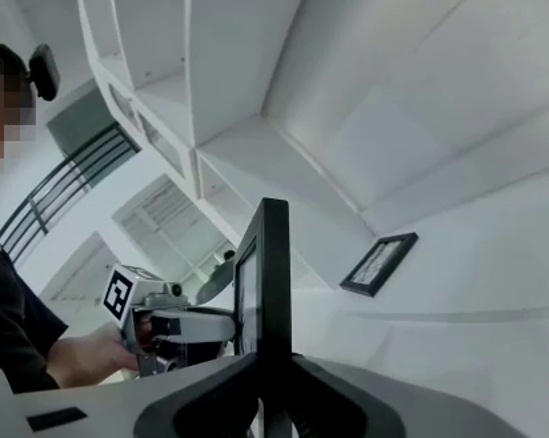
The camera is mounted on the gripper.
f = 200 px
Query: What's the depth to the point at (168, 384)?
1. 216 mm 2. 420 mm 3. 111 mm 4. 57 mm
Result: 4
Query: Tell me if the point at (392, 185) is farther away than the point at (201, 388).
1. No 2. Yes
Result: 2
Query: Give me the depth of the point at (129, 215).
1. 1191 mm 2. 2278 mm
Result: 2
Query: Which is at less depth: the point at (177, 341) or the point at (239, 76)?
1. the point at (177, 341) 2. the point at (239, 76)
Result: 1
Query: i need the depth for the point at (128, 244)
1. 4587 mm 2. 2903 mm 3. 7248 mm 4. 1837 mm
Result: 4
Query: For the log: distance between the point at (168, 384) and the point at (239, 76)?
1. 517 mm 2. 3721 mm 3. 998 mm 4. 1927 mm
Result: 1
